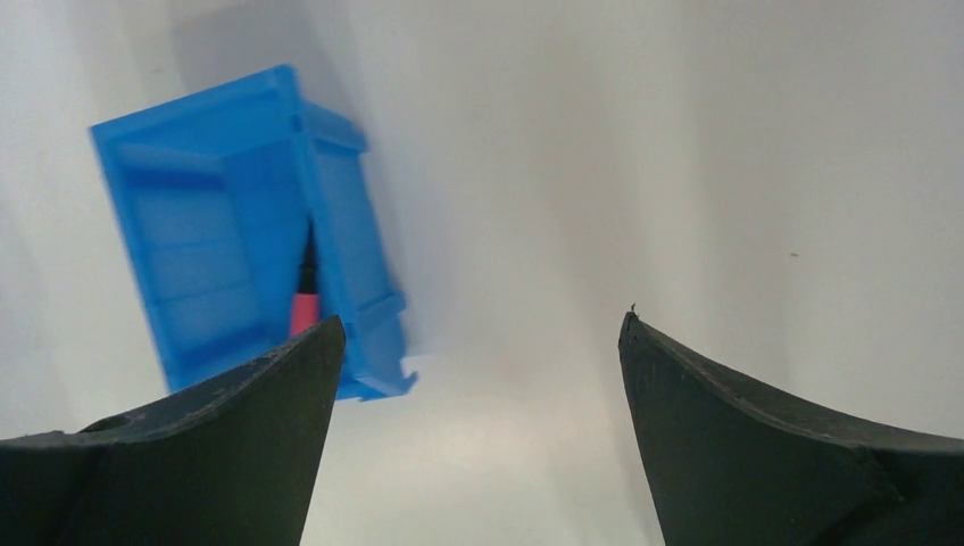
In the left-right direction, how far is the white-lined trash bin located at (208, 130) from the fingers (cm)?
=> No white-lined trash bin in this image.
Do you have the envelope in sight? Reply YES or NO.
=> NO.
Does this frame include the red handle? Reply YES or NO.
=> YES.
